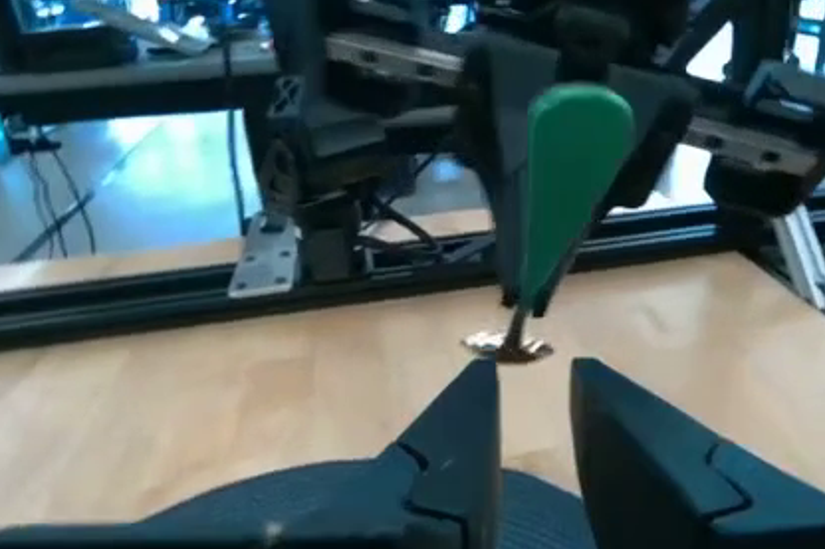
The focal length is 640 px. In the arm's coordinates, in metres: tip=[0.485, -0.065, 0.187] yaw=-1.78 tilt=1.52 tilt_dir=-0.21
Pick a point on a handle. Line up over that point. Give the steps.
Handle: at (574, 153)
Spot straight below the gripper: below the picture
Offset right in the picture: about 0.011 m
Offset up in the picture: about 0.020 m
Picture right, in the arm's axes = (cos(yaw), sin(yaw)) = (cos(-1.78), sin(-1.78)) = (-0.208, -0.978)
Picture up, in the arm's axes = (-sin(yaw), cos(yaw)) = (0.978, -0.208)
Move = offset right * picture right + offset up * picture up = 0.011 * (-0.208, -0.978) + 0.020 * (0.978, -0.208) = (0.017, -0.015) m
New position = tip + move = (0.485, -0.065) + (0.017, -0.015) = (0.502, -0.080) m
Length of the move = sqrt(0.017^2 + (-0.015)^2) = 0.023 m
Lined up before the move (within 0.02 m)? 0.023 >= 0.02, so no
